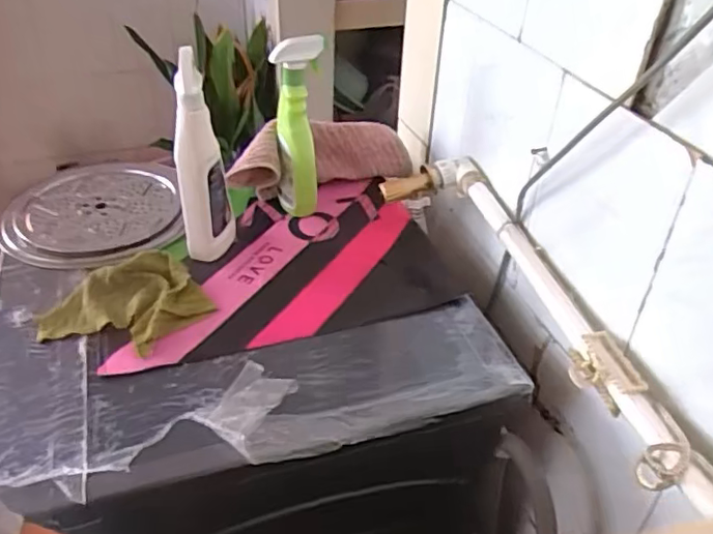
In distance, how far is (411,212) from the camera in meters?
0.878

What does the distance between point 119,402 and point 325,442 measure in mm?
216

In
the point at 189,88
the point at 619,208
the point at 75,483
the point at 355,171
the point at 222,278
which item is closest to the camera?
the point at 75,483

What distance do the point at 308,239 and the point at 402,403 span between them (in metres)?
0.295

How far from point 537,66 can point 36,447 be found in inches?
25.11

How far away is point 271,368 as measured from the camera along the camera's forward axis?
668mm

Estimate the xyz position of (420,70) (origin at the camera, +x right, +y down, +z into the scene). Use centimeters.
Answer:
(9.5, -29.2, 93.6)

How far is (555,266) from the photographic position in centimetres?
71.0

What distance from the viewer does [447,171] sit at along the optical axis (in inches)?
33.03

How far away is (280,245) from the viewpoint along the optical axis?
0.842m

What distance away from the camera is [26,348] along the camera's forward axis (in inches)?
27.03

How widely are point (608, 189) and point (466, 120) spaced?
283 mm

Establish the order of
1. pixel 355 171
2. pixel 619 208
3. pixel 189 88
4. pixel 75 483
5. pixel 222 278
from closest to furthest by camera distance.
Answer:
1. pixel 75 483
2. pixel 619 208
3. pixel 189 88
4. pixel 222 278
5. pixel 355 171

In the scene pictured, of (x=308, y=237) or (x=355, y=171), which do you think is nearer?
(x=308, y=237)

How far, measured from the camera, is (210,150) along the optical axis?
2.435 feet

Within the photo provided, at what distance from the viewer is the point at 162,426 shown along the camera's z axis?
24.10 inches

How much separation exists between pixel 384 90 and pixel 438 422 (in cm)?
154.2

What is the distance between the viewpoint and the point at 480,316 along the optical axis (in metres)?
0.745

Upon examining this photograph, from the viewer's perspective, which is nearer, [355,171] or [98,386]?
[98,386]

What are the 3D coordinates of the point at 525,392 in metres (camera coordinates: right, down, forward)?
(0.180, 0.134, 0.667)

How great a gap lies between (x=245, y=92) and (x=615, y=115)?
1386 mm

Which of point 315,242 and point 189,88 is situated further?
point 315,242

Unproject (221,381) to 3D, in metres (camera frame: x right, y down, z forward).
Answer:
(-0.142, 0.120, 0.658)
